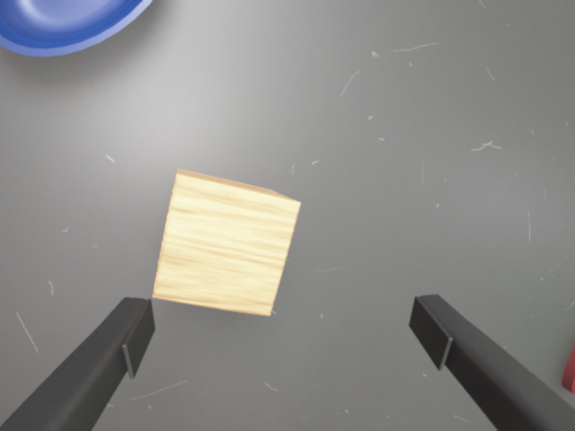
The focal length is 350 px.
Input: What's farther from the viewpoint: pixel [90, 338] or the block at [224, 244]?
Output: Seen from the camera, of pixel [90, 338] and the block at [224, 244] the further one is the block at [224, 244].
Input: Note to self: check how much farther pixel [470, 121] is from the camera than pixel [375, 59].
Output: Relative to pixel [375, 59], pixel [470, 121] is further back by 2.3 cm.
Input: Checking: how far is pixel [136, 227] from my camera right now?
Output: The distance between the camera and pixel [136, 227] comes out to 13.4 cm.
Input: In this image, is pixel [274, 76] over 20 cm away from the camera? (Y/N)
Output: N
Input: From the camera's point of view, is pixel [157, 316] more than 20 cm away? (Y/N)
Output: N
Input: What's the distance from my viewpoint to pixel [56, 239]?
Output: The depth of pixel [56, 239] is 12.4 cm.
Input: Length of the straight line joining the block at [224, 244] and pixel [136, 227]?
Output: The real-world distance between the block at [224, 244] and pixel [136, 227] is approximately 5.1 cm.
